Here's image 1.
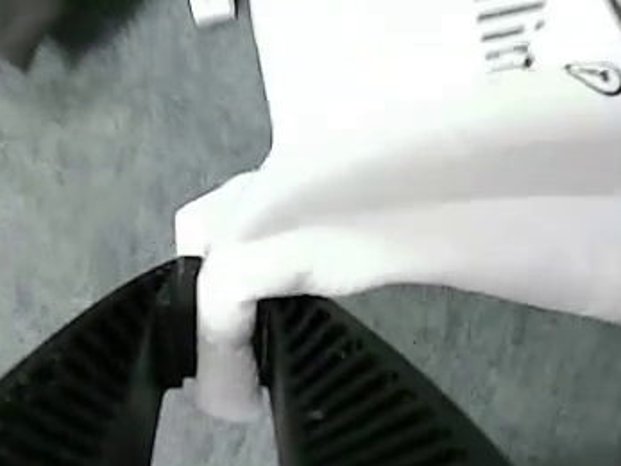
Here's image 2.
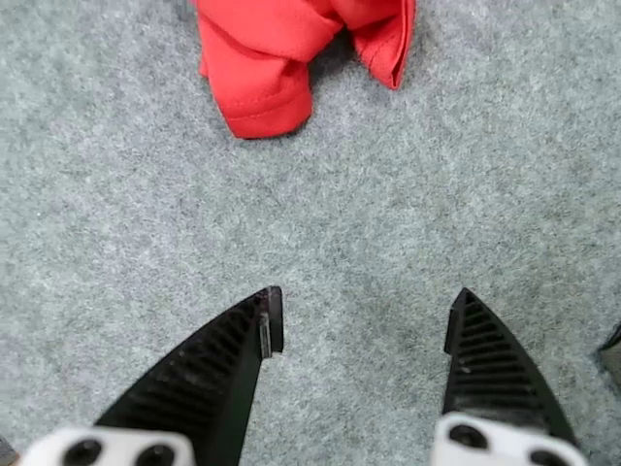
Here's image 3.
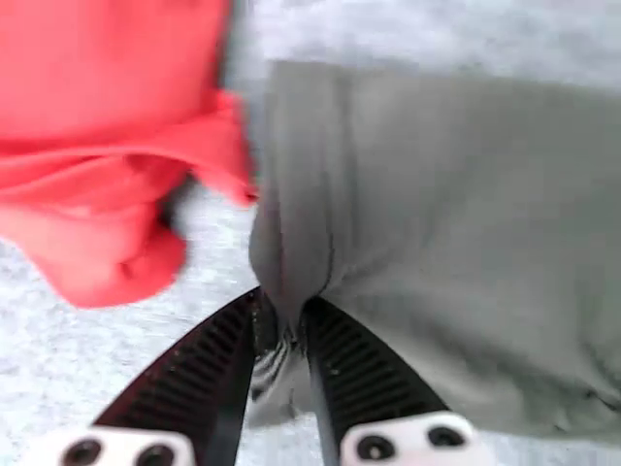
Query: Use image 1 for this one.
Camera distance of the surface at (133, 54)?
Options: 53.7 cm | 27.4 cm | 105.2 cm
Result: 27.4 cm
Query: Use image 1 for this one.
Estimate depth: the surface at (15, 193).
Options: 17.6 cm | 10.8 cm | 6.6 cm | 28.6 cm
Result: 28.6 cm
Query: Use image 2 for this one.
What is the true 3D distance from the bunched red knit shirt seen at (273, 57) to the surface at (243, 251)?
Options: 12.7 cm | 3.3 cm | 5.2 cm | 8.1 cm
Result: 8.1 cm
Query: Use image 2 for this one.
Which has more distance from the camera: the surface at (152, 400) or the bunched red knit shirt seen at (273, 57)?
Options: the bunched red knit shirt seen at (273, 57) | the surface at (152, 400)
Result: the bunched red knit shirt seen at (273, 57)
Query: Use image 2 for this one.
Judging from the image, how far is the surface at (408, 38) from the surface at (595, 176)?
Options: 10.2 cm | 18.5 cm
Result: 10.2 cm
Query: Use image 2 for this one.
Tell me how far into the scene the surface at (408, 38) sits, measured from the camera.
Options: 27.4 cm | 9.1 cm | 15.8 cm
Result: 15.8 cm
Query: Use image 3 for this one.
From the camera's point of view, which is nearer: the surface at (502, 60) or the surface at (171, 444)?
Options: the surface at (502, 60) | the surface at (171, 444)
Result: the surface at (171, 444)
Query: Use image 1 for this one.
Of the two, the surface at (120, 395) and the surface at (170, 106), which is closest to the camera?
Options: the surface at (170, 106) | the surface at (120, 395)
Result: the surface at (120, 395)
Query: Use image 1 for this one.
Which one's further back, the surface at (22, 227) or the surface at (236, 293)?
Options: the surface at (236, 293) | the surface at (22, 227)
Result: the surface at (22, 227)
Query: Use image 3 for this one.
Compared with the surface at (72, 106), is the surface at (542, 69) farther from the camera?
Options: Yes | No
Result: Yes
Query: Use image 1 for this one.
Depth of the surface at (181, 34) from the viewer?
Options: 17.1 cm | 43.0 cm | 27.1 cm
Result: 27.1 cm
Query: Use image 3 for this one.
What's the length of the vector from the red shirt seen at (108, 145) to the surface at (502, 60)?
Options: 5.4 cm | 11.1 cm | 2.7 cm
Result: 11.1 cm
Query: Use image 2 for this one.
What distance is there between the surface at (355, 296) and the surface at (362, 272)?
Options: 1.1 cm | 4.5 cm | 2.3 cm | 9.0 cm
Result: 1.1 cm
